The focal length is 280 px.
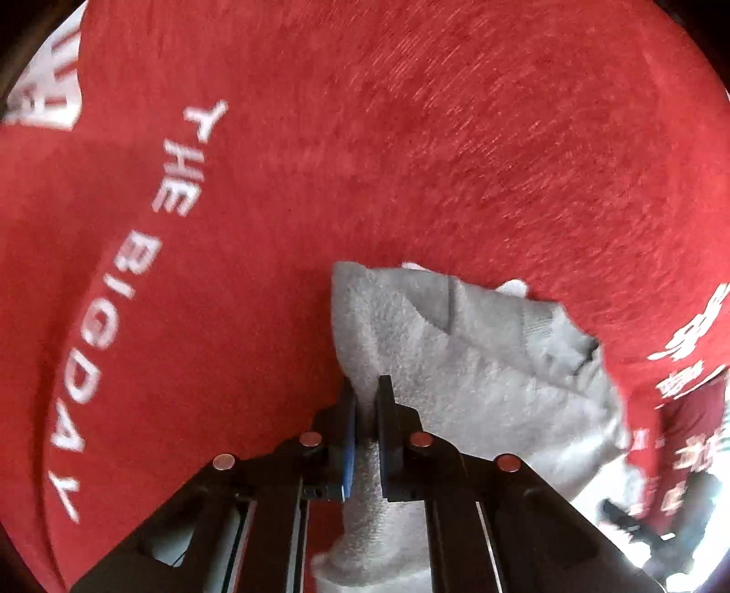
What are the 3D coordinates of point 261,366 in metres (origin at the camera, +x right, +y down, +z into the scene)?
(-0.058, 0.031, 0.146)

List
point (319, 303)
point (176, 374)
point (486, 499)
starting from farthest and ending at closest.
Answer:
point (319, 303) → point (176, 374) → point (486, 499)

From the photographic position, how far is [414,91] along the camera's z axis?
0.378 feet

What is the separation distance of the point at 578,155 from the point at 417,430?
7.18 inches

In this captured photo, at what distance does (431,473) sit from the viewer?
2.60 inches

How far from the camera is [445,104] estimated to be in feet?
0.389

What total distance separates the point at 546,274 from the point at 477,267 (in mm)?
68

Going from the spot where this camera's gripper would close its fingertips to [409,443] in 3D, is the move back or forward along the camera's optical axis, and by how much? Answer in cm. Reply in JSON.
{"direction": "back", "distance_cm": 5.3}

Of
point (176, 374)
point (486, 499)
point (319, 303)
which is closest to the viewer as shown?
point (486, 499)

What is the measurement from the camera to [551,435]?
19.1cm

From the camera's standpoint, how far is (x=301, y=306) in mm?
167

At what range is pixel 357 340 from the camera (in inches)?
5.11

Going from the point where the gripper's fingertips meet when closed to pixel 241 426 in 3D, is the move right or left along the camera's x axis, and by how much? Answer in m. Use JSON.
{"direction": "left", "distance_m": 0.066}

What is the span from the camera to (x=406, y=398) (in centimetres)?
15.4

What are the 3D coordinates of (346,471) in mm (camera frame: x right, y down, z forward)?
(-6, 45, 70)

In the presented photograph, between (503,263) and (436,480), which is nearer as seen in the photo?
(436,480)

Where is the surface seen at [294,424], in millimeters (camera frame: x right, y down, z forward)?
(-40, 62, 143)

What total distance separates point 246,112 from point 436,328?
0.182 metres

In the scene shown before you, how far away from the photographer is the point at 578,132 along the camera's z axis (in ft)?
0.352

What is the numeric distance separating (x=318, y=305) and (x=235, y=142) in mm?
122

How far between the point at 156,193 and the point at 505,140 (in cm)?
23.4

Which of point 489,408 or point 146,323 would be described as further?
point 489,408

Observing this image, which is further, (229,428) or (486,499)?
(229,428)

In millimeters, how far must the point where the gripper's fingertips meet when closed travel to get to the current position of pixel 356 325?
29

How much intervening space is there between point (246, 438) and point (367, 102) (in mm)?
192

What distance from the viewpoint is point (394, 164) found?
0.509ft

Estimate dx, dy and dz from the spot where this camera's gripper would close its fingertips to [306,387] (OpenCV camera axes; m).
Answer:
(-0.034, 0.008, 0.022)
